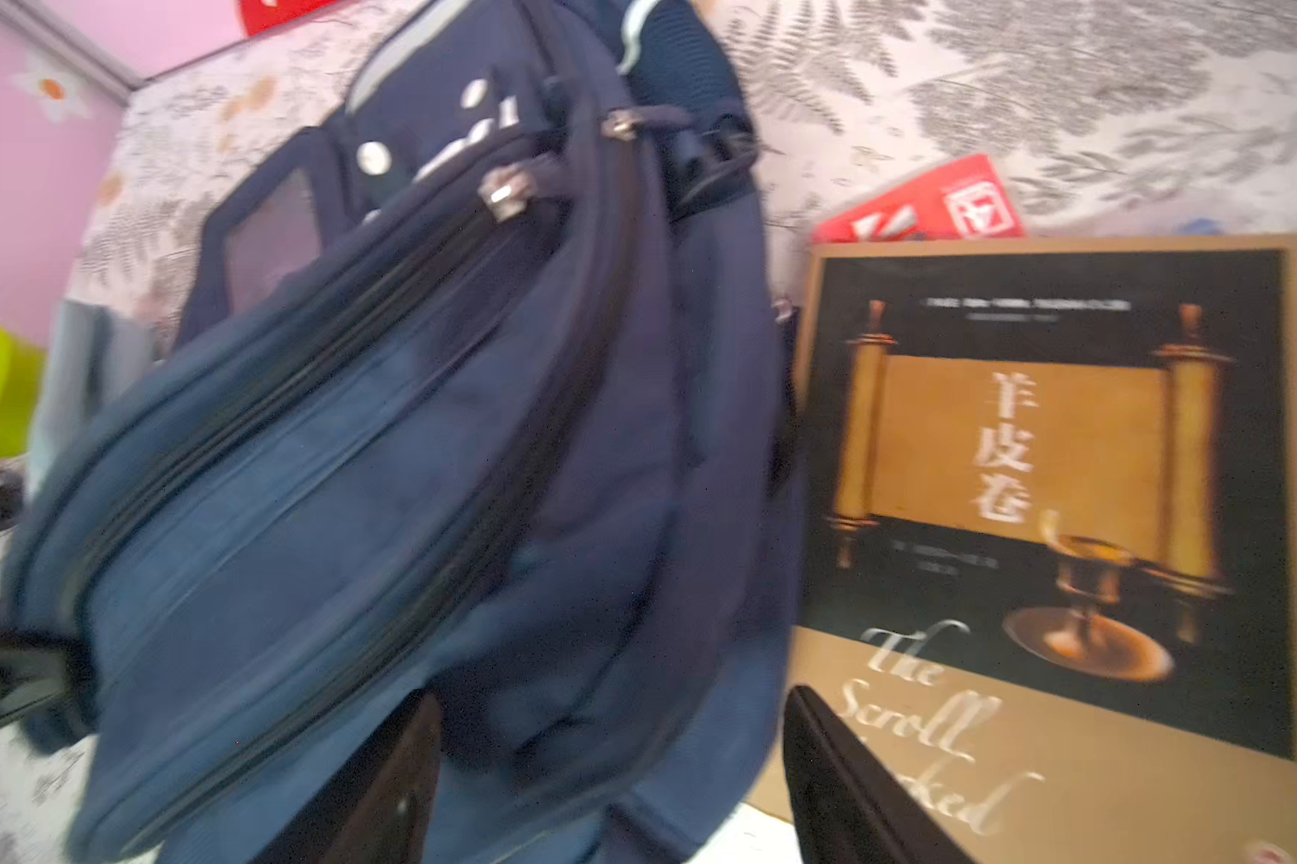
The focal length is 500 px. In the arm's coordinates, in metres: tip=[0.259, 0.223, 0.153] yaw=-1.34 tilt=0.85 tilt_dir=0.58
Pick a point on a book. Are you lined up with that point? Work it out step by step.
Book: pixel (1062, 638)
Where the gripper would land if lowered vertically: (711, 661)
Offset right in the picture ~ 0.112 m
Offset up in the picture ~ 0.009 m
Picture right, in the arm's axes = (cos(yaw), sin(yaw)) = (cos(-1.34), sin(-1.34)) = (0.229, -0.973)
Picture up, in the arm's axes = (-sin(yaw), cos(yaw)) = (0.973, 0.229)
Move = offset right * picture right + offset up * picture up = 0.112 * (0.229, -0.973) + 0.009 * (0.973, 0.229) = (0.034, -0.107) m
New position = tip + move = (0.259, 0.223) + (0.034, -0.107) = (0.293, 0.116) m
Distance to move = sqrt(0.034**2 + (-0.107)**2) = 0.112 m
Lined up (within 0.02 m)? 0.112 >= 0.02, so no
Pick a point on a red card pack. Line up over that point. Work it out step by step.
Red card pack: pixel (953, 202)
Where the gripper would land if lowered vertically: (711, 661)
Offset right in the picture ~ 0.116 m
Offset up in the picture ~ 0.176 m
Picture right, in the arm's axes = (cos(yaw), sin(yaw)) = (cos(-1.34), sin(-1.34)) = (0.229, -0.973)
Picture up, in the arm's axes = (-sin(yaw), cos(yaw)) = (0.973, 0.229)
Move = offset right * picture right + offset up * picture up = 0.116 * (0.229, -0.973) + 0.176 * (0.973, 0.229) = (0.198, -0.073) m
New position = tip + move = (0.259, 0.223) + (0.198, -0.073) = (0.457, 0.150) m
Distance to move = sqrt(0.198**2 + (-0.073)**2) = 0.211 m
Lined up to begin with (within 0.02 m)? 0.211 >= 0.02, so no
